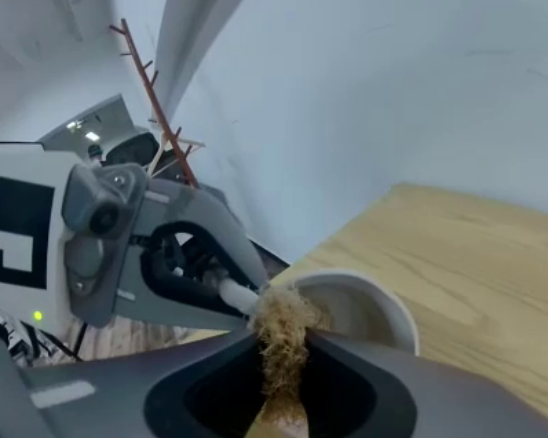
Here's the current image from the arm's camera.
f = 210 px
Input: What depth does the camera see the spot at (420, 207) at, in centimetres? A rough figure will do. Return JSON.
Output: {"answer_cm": 31}
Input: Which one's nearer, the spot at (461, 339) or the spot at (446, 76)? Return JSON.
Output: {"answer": "spot at (461, 339)"}
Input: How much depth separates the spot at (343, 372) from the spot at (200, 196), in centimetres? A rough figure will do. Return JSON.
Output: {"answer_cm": 7}
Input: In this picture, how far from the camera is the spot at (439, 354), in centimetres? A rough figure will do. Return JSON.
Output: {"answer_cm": 14}
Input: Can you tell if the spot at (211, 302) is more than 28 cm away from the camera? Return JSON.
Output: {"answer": false}
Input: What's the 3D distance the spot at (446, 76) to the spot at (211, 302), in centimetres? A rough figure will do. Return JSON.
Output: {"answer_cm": 42}
